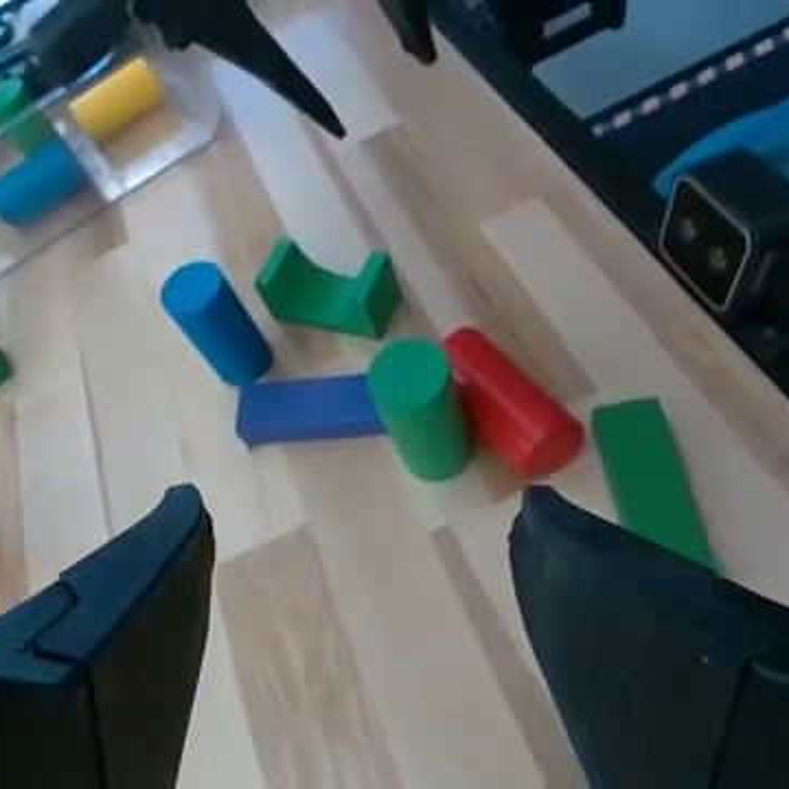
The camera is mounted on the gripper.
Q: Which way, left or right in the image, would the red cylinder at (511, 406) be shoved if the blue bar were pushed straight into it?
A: right
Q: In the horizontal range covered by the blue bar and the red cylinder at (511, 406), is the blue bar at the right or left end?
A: left
